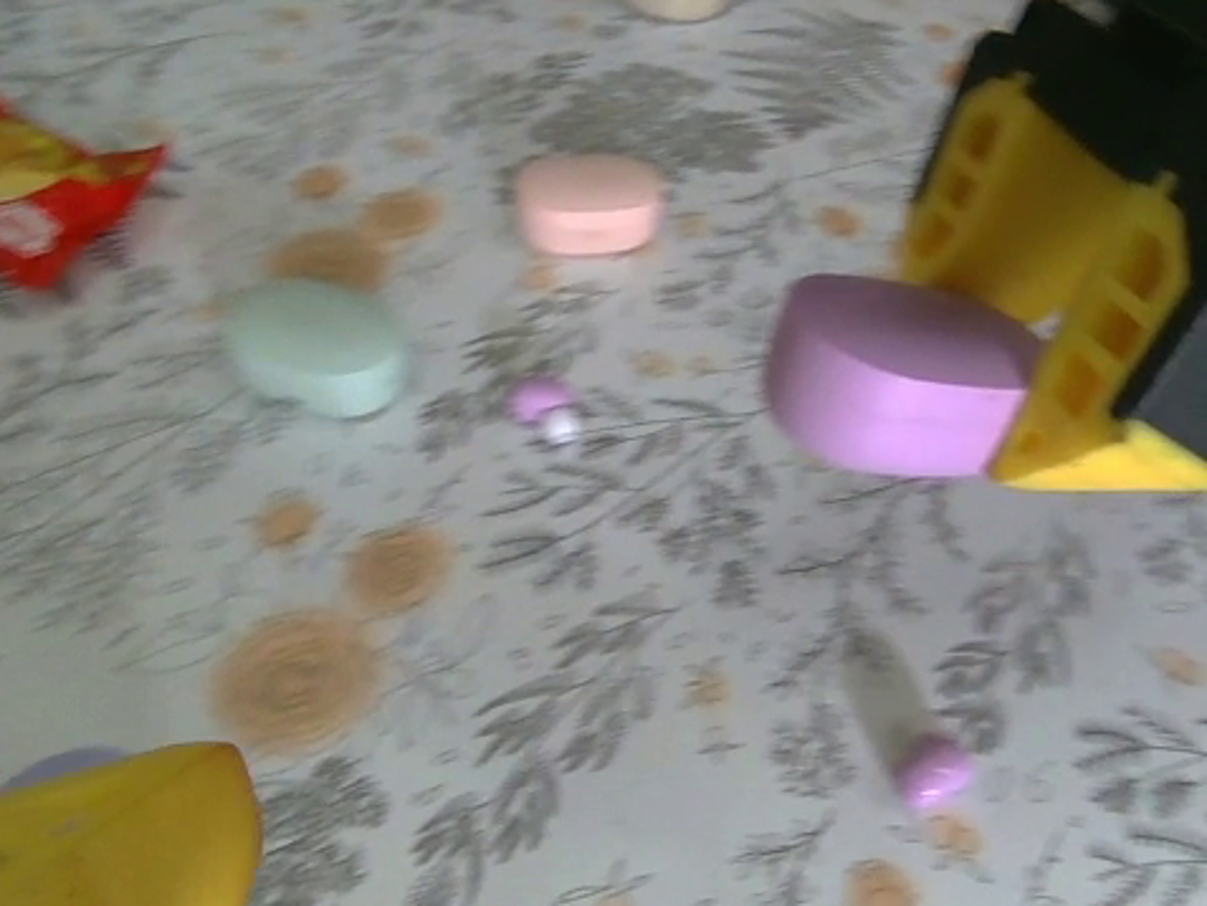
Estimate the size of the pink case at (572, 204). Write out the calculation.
True size: about 5.6 cm
Endpoints: (517, 204), (661, 204)
Size in the image = 661 - 517 = 144 px
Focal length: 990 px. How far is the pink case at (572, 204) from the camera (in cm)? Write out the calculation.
Depth = focal length * true size / size in the image = 990 * 5.6 / 144 = 38.5 cm
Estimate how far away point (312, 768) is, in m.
0.247
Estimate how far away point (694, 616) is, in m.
0.294
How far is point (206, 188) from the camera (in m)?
0.395
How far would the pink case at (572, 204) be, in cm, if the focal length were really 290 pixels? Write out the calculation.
Depth = focal length * true size / size in the image = 290 * 5.6 / 144 = 11.3 cm
